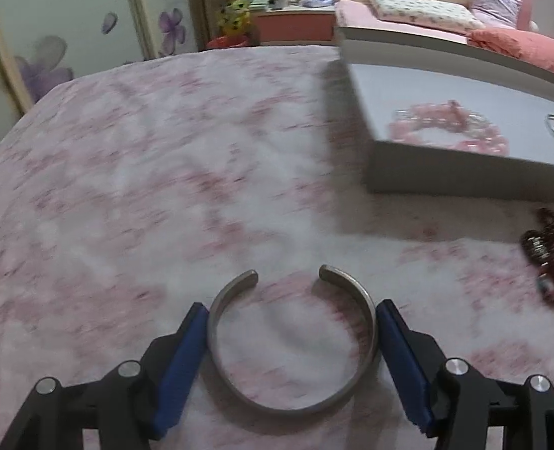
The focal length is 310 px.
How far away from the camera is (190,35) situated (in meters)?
1.643

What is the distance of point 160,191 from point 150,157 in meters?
0.040

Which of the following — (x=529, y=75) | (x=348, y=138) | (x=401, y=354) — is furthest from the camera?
(x=529, y=75)

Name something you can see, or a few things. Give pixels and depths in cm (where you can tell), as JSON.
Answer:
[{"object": "gray tray", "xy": [511, 184], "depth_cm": 14.5}, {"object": "open cuff bracelet", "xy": [291, 346]}]

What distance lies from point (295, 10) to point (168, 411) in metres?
1.927

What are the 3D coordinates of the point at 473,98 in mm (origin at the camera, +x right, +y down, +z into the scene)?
(188, -125, 237)

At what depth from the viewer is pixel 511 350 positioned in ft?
0.336

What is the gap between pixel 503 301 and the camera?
4.64 inches

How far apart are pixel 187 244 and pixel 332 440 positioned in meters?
0.113

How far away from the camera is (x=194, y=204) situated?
170mm

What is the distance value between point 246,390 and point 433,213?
0.130 m

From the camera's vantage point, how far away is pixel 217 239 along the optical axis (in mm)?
154

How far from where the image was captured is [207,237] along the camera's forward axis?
0.155 m

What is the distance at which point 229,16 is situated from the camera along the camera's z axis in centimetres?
163.1

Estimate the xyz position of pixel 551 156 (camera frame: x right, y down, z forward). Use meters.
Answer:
(0.235, -0.062, 0.183)

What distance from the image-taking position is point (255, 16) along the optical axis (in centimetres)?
154.5

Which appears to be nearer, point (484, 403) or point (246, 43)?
point (484, 403)

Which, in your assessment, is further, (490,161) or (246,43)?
(246,43)
